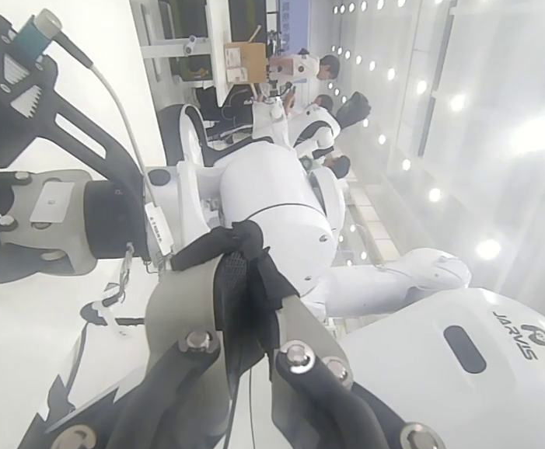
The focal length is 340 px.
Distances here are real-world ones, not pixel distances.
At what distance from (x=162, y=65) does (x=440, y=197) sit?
14.881 ft

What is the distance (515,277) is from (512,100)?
7.021ft

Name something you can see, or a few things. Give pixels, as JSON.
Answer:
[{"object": "thin black zip tie", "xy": [236, 395]}]

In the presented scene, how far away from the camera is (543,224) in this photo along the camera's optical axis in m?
4.12

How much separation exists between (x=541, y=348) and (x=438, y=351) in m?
0.10

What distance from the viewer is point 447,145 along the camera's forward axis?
5.53 m

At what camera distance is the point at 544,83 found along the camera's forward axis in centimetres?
415.3

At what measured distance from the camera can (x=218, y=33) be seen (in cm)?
215.2

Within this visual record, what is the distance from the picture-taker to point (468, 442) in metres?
0.34

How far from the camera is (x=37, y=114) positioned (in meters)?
0.16

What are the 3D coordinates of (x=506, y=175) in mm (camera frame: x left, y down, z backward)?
(-2900, -546, -4581)

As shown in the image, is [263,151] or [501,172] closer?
[263,151]

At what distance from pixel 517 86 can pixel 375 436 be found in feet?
17.97

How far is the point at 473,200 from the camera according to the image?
16.563 feet

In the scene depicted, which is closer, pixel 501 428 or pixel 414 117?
pixel 501 428

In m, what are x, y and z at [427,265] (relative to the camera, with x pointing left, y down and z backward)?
(-0.267, 0.077, -0.610)

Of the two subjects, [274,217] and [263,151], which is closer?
[274,217]

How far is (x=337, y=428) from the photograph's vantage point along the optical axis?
0.07m
